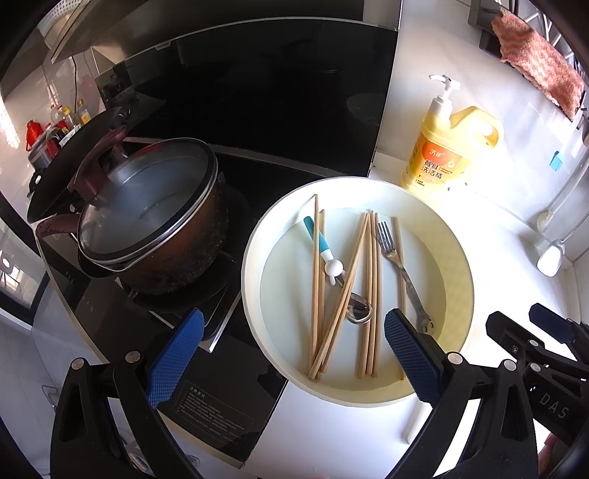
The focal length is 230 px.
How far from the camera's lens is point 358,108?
28.8 centimetres

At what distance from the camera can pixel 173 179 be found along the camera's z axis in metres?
0.28

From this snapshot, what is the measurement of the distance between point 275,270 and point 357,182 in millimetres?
167

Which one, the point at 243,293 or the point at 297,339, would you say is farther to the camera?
the point at 297,339

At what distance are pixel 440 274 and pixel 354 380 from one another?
0.641 ft

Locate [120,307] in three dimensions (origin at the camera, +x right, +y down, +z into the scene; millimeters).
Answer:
(-288, 102, 283)

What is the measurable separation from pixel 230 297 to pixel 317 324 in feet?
0.37

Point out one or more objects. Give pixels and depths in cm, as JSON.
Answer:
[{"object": "cream round basin", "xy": [254, 235], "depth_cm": 25.0}, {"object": "metal fork", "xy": [396, 258], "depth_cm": 29.5}, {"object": "brown lidded pot", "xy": [154, 220], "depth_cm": 29.1}, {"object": "yellow dish-soap pump bottle", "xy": [447, 147], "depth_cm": 25.8}]

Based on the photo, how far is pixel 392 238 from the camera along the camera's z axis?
0.31 m

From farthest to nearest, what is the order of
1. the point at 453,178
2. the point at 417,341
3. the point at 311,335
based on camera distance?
the point at 453,178 > the point at 311,335 > the point at 417,341

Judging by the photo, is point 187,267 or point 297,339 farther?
point 297,339

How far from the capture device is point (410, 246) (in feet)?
1.01

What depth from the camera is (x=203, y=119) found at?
420 mm

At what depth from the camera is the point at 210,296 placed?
0.828 ft

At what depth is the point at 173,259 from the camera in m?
0.19

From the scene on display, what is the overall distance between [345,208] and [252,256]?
6.71 inches

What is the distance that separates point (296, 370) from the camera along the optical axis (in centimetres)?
21.7

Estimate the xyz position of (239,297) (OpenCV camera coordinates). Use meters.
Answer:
(-0.070, 0.066, 0.280)
